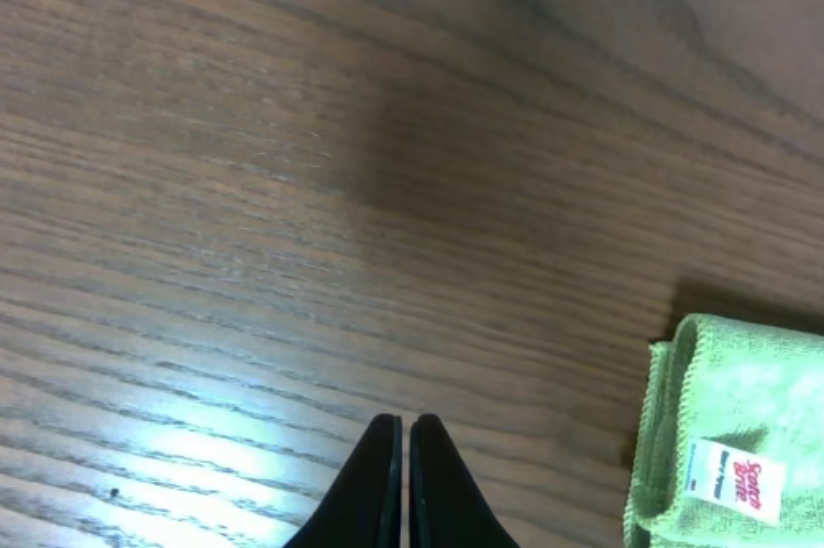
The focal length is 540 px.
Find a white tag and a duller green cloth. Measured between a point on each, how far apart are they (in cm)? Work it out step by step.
White tag: pixel (736, 479), depth ≈ 19.7 cm
Duller green cloth: pixel (805, 399), depth ≈ 19.7 cm
Offset in the image plane ≈ 4.0 cm
Depth offset = 19.7 - 19.7 = 0.0 cm
Total distance = √(offset in the image plane² + depth offset²) = √(4.0² + 0.0²) = 4.0 cm
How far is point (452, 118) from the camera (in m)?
0.196
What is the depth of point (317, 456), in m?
0.195
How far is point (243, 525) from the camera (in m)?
0.193
